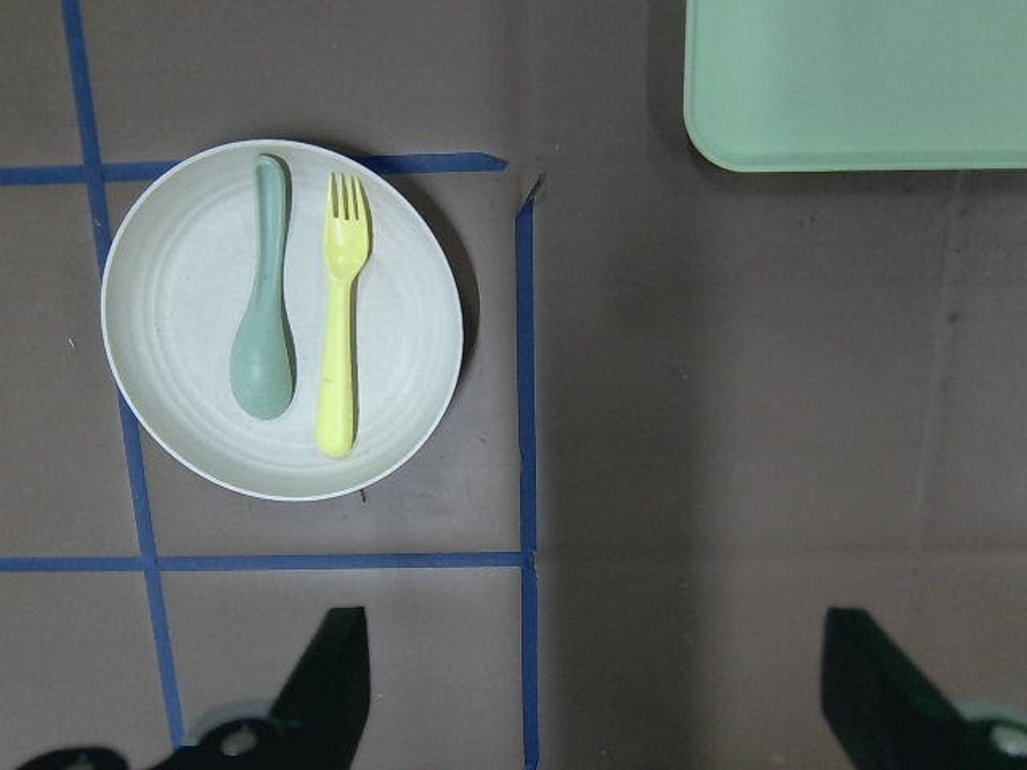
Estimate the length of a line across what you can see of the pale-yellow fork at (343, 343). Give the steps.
Physical size: about 16.2 cm
Edge pixels: (339, 456), (349, 176)
Size in the image = sqrt((349 - 339)^2 + (456 - 176)^2) = 280 px
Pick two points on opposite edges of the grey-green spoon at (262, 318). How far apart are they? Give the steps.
Physical size: about 15.2 cm
Edge pixels: (262, 156), (262, 419)
Size in the image = 419 - 156 = 263 px
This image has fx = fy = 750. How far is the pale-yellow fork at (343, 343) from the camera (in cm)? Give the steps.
Depth = focal length * physical size / size in the image = 750 * 16.2 / 280 = 43.4 cm
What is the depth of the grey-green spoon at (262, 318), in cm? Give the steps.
Depth = focal length * physical size / size in the image = 750 * 15.2 / 263 = 43.3 cm
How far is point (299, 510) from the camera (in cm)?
47.2
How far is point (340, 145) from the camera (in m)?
0.418
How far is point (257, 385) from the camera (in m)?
0.439
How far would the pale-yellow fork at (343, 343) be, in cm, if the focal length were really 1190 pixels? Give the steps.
Depth = focal length * physical size / size in the image = 1190 * 16.2 / 280 = 68.8 cm
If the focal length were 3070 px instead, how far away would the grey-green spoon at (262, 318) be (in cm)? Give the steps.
Depth = focal length * physical size / size in the image = 3070 * 15.2 / 263 = 177.4 cm
